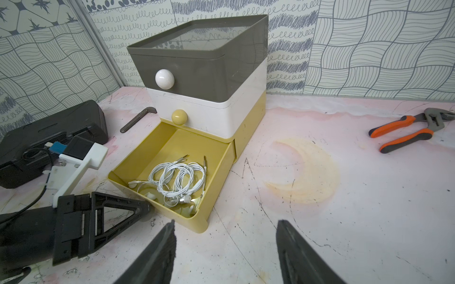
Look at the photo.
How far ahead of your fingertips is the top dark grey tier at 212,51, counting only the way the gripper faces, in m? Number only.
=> 0.158
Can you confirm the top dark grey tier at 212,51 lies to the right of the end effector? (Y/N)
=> N.
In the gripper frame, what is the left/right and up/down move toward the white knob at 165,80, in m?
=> left: 0.096; up: 0.053
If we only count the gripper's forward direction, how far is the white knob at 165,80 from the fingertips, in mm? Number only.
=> 195
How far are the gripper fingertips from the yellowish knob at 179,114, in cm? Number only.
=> 23.5
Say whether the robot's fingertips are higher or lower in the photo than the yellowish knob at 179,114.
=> Lower.
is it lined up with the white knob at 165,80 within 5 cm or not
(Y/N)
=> N.
